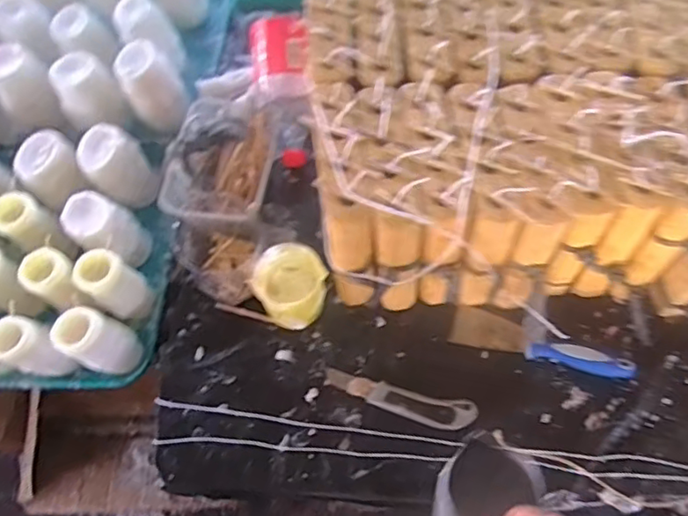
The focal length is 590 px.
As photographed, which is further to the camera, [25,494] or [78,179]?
[25,494]

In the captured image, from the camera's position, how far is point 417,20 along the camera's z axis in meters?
0.632

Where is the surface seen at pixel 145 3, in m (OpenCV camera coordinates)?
(-0.269, -0.348, 0.866)

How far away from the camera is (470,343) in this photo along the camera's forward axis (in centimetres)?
69.4

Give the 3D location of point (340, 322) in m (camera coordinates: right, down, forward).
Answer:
(-0.002, 0.081, 0.721)

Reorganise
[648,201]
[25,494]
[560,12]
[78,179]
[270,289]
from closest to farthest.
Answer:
[648,201], [560,12], [270,289], [78,179], [25,494]

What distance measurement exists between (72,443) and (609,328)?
1.155 metres

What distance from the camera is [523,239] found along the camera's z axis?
0.578 m

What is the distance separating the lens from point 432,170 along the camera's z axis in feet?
1.843

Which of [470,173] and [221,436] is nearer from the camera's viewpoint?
[470,173]

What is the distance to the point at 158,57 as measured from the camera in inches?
32.92

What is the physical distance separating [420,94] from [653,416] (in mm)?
443

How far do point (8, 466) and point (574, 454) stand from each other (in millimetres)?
1411

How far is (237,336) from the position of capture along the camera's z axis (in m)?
0.737

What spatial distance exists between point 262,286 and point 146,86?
1.145 feet

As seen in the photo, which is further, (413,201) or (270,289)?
(270,289)

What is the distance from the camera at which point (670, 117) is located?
55.8cm

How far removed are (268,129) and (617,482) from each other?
59.2cm

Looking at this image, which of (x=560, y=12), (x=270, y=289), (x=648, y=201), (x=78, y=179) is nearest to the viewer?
(x=648, y=201)

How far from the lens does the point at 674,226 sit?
1.782ft

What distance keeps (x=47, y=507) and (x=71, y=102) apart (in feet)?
2.938

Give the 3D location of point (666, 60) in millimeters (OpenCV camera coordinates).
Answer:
(332, -202, 587)

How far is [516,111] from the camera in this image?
575 mm
